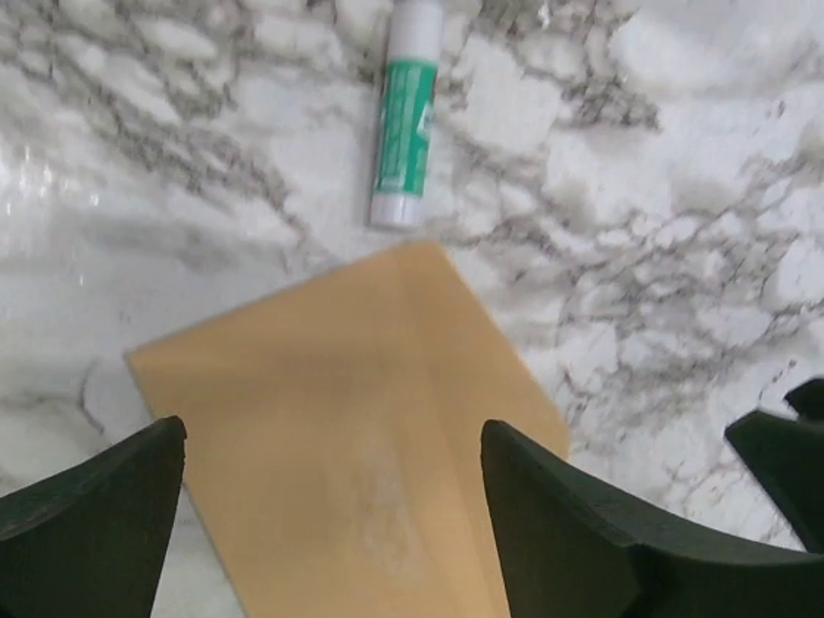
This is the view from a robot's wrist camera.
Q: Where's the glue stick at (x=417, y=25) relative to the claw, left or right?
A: Right.
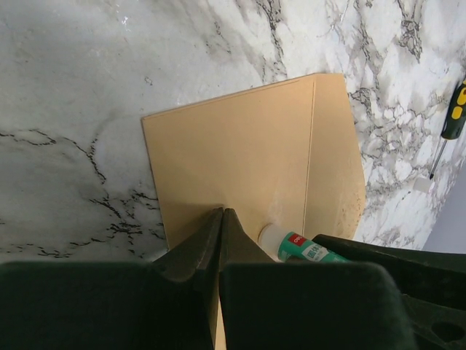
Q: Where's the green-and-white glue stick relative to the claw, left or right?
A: Right.
